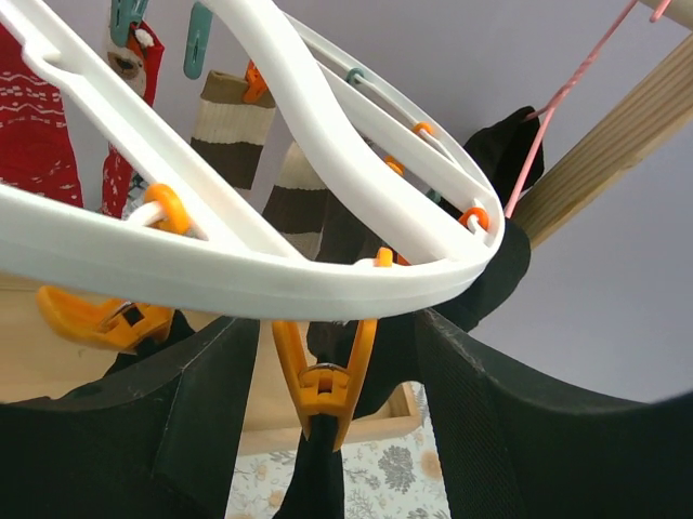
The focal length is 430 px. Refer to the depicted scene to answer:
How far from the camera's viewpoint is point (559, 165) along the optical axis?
0.389 m

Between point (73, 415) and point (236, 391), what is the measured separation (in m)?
0.075

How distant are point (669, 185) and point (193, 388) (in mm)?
564

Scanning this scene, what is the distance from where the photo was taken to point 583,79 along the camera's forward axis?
0.424 meters

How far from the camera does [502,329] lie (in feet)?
2.268

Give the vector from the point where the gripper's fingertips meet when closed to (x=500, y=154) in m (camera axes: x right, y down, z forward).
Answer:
(0.138, -0.110, 0.206)

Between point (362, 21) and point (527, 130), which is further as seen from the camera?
point (362, 21)

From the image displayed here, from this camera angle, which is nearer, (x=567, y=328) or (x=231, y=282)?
(x=231, y=282)

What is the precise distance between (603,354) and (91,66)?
0.753 m

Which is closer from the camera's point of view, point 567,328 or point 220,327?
point 220,327

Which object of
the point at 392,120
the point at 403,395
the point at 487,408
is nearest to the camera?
the point at 487,408

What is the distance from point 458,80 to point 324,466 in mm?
453

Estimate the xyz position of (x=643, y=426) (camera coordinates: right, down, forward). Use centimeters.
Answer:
(3.0, 1.6, 4.1)

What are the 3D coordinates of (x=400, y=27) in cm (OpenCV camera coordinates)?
(6.7, -25.5, 45.5)

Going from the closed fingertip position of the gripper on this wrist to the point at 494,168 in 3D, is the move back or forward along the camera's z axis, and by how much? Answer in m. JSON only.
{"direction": "forward", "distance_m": 0.203}

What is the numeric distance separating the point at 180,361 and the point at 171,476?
0.079 ft

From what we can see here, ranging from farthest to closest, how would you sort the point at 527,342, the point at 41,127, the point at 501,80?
1. the point at 527,342
2. the point at 501,80
3. the point at 41,127

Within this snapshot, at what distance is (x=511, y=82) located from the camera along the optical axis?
45.6cm

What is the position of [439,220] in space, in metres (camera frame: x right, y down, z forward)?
(0.034, -0.015, 0.143)

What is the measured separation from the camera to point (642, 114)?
1.063ft

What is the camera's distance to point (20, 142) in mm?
338

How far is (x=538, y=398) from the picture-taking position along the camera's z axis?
69mm

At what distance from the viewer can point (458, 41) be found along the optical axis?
1.466 feet

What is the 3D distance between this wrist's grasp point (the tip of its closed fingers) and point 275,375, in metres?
0.481

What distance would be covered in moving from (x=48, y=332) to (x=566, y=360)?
75.6 cm

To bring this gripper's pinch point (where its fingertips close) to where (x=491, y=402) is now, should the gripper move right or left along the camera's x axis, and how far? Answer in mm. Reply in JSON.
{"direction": "right", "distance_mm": 28}

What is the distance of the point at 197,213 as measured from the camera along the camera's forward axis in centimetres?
9.5
